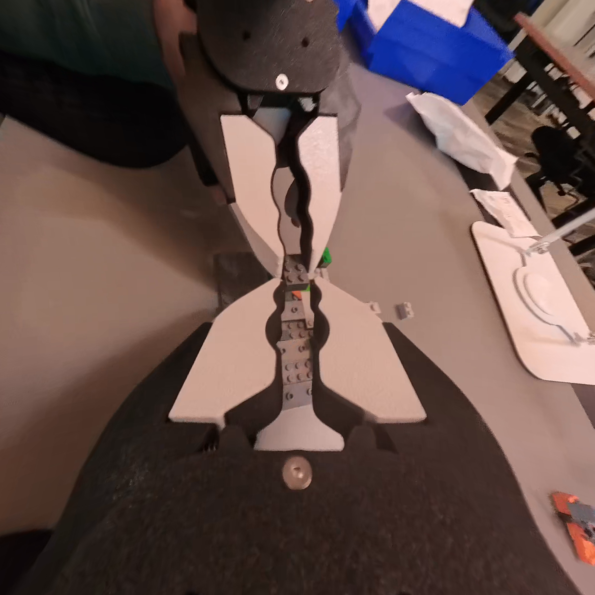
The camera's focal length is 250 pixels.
Prompt: Identify whichever of pixel <568, 22> and pixel <293, 581> lies farther from the camera.
Response: Pixel <568, 22> lies farther out.

Prompt: What's the camera depth reading for pixel <437, 123>?
Response: 40.4 cm or so.

Prompt: Nearer to camera: pixel <209, 330>, or pixel <106, 238>?
Response: Going with pixel <209, 330>.

Prompt: From the camera, how far is pixel <256, 115>?
Response: Looks like 14.6 cm.

